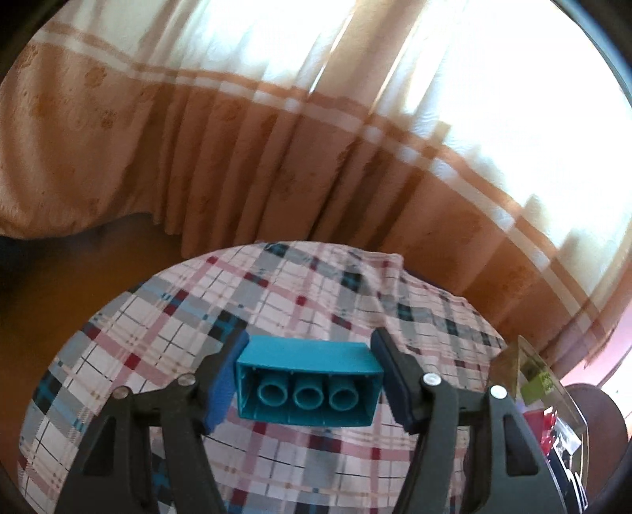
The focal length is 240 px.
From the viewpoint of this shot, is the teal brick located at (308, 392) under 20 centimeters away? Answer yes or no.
Yes.
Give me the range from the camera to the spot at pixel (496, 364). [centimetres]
Approximately 22.5 centimeters.
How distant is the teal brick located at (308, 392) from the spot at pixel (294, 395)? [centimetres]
Approximately 0.9 centimeters.
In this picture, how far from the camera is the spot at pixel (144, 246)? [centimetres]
Approximately 90.2 centimeters.
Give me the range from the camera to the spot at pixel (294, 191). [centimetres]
Approximately 54.6 centimeters.
